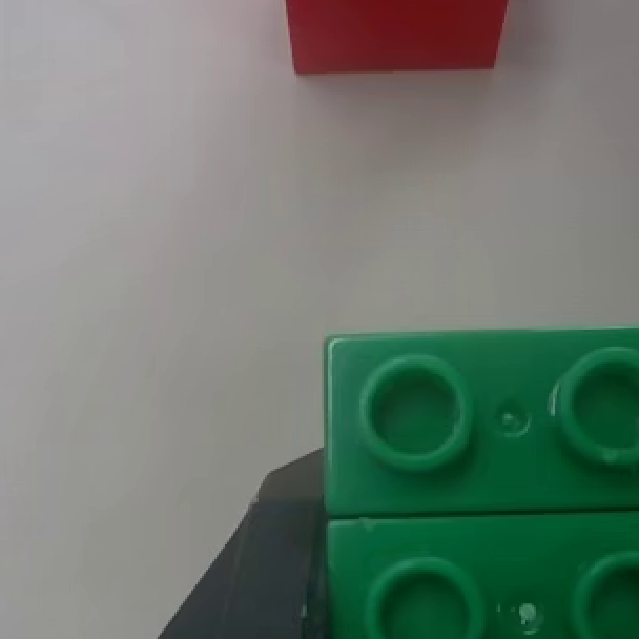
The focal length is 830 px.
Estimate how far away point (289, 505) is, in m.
0.079
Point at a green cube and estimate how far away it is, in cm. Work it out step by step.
Position in the image: (545, 419)
Endpoints: (509, 330), (514, 509)
Size in pixels = √((514 − 509)² + (509 − 330)²) = 179 px
Actual size ≈ 1.7 cm
Depth = focal length × actual size ÷ size in pixels = 830 × 1.7 ÷ 179 = 7.9 cm
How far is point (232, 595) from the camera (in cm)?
6.8
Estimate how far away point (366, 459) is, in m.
0.077
